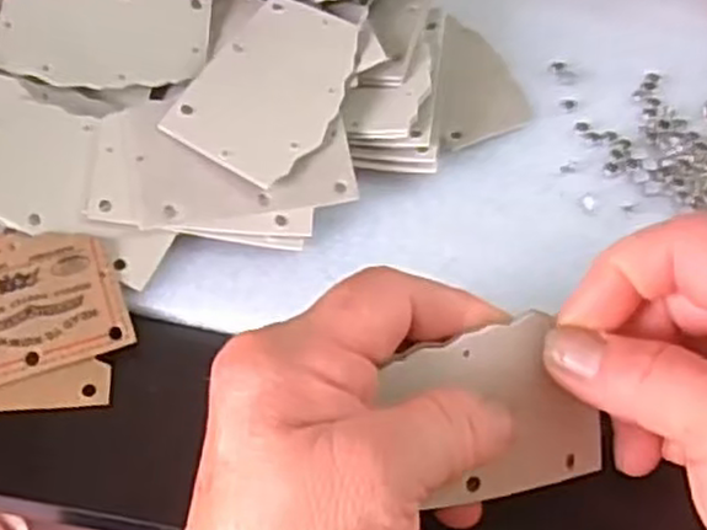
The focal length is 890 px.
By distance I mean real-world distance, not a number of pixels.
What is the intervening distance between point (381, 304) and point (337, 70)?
0.148 metres

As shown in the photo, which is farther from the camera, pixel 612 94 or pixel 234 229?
pixel 612 94

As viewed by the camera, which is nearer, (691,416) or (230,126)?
(691,416)

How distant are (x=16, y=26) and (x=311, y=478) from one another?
24.4 cm

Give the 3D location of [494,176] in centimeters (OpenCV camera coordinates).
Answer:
(5.9, -3.7, 37.6)

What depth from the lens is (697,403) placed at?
9.11 inches

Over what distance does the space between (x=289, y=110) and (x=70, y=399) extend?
13.9 centimetres

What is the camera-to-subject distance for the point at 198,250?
334 millimetres

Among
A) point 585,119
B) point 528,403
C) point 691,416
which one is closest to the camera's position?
point 691,416

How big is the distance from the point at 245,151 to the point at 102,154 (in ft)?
0.179

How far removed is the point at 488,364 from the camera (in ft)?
0.866

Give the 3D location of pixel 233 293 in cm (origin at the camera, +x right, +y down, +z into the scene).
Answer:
(-4.5, 1.1, 32.9)

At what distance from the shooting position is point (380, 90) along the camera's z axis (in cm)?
36.9

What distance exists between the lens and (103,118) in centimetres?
34.0

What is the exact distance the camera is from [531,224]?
0.363m

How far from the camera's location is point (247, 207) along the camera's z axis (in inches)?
13.27

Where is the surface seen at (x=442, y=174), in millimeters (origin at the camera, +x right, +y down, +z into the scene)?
(37, -38, 375)

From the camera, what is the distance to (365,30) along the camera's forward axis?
372 mm

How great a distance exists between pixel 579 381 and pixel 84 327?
0.171 m

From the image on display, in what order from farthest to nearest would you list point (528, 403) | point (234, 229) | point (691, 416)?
point (234, 229) > point (528, 403) > point (691, 416)

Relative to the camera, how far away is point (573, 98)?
0.401m

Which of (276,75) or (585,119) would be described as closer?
(276,75)

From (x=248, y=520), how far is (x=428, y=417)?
53mm
